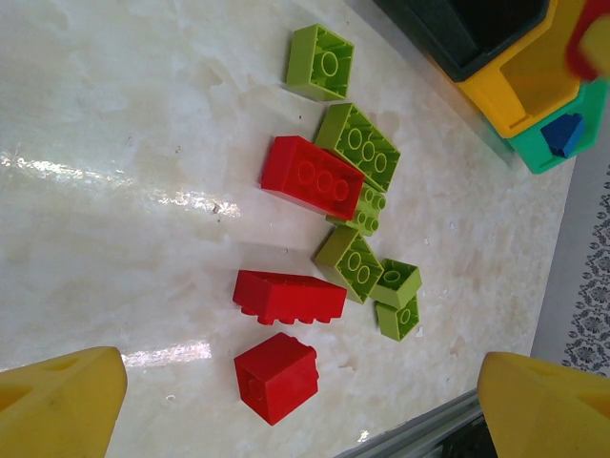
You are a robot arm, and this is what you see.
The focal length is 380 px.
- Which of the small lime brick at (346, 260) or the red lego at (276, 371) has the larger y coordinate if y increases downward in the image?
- the red lego
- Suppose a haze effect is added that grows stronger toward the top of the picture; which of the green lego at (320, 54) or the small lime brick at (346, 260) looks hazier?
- the green lego
